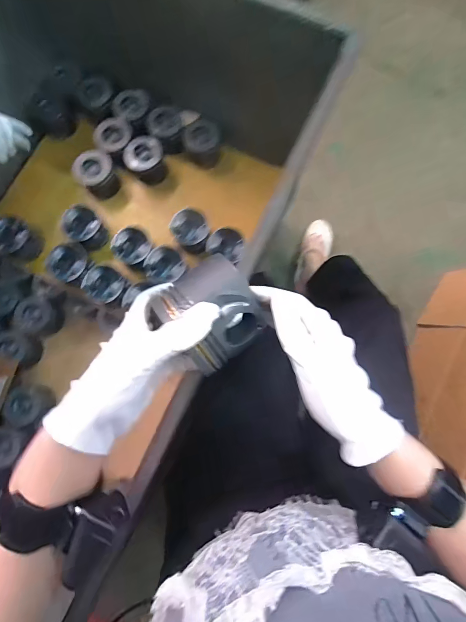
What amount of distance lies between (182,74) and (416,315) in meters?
1.130

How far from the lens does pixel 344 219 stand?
3.904 ft

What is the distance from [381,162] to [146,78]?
81.6cm

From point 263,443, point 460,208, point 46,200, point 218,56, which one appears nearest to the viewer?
point 263,443

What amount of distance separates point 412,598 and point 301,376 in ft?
0.526

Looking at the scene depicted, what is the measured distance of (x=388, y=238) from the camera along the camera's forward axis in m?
1.187

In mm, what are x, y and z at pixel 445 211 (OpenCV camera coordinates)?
(901, -423, 1404)

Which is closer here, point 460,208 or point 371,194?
point 371,194

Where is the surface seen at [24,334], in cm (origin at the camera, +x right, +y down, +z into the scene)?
(-51.7, 5.8, 83.0)

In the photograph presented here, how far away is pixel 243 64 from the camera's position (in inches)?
38.97

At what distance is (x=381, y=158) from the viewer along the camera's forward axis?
1126mm

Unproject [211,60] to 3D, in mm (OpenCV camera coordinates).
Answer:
(-67, -776, 1006)

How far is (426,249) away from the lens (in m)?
1.180

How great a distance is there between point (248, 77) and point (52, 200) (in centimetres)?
68.9

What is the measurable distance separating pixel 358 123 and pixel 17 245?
42.19 inches

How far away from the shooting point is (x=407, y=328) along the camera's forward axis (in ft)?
3.889

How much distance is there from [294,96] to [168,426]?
3.312ft

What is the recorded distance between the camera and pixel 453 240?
1.366m

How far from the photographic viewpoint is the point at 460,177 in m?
1.384

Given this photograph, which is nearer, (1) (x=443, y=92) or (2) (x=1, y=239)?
(2) (x=1, y=239)

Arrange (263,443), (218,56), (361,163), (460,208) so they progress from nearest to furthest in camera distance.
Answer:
(263,443), (218,56), (361,163), (460,208)

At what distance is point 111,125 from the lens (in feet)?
2.709

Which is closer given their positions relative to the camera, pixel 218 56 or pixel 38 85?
pixel 38 85
